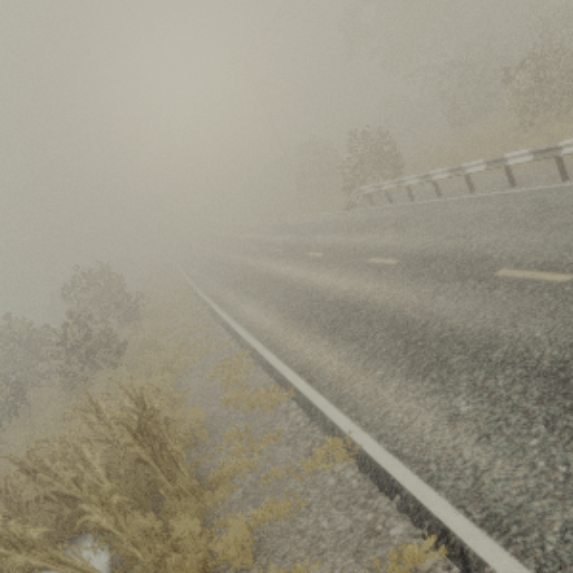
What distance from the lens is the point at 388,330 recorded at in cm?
1041

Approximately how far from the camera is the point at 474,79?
1343 inches

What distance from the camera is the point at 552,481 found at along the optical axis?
4984 mm

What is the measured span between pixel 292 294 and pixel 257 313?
110 centimetres

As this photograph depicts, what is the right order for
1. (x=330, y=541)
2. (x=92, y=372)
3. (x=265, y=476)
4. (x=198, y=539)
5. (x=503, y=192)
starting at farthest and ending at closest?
(x=92, y=372) > (x=503, y=192) > (x=265, y=476) > (x=198, y=539) > (x=330, y=541)

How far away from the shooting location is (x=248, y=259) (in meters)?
28.8

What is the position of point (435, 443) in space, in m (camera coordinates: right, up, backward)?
(1.59, -1.71, -6.43)

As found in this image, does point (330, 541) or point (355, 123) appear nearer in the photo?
point (330, 541)

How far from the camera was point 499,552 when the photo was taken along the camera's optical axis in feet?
14.9

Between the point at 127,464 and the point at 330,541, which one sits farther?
the point at 127,464

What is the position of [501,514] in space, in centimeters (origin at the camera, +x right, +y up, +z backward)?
(179, -191, -492)

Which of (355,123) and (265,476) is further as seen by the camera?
(355,123)

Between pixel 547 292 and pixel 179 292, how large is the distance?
2593 cm

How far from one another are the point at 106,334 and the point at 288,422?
1242cm

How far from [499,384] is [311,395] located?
3.36 m

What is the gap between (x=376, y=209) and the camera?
78.5 feet

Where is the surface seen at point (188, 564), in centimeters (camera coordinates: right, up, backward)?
(-110, -311, -635)

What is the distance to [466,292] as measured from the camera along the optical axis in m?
10.2

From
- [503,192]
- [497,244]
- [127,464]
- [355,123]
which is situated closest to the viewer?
[127,464]

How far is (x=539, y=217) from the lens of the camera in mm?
12305

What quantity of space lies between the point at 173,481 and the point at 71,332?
41.7ft

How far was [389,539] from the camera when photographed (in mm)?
5496
